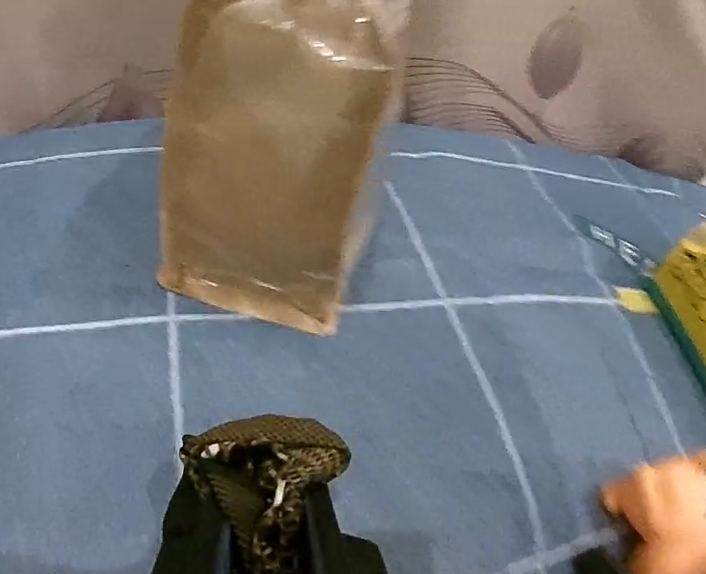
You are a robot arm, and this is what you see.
### Point (647, 426) or point (563, 242): which one is nearer the camera?
point (647, 426)

### Estimate how far from the lens point (53, 428) is. Round it.
14 cm

### I'd like the distance from the camera to point (100, 518). Round it.
13 cm

